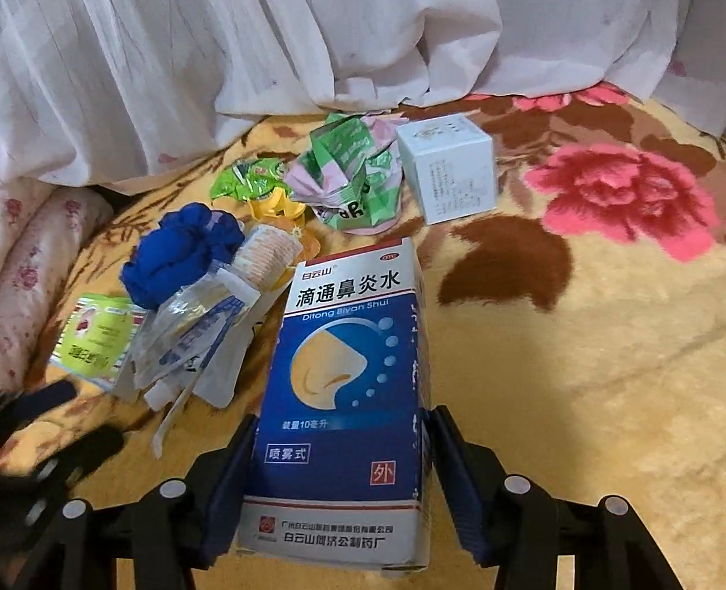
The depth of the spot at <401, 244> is 138 millimeters.
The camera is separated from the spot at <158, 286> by 219 millimeters.
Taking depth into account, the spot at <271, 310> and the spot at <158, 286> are 86 millimeters apart.
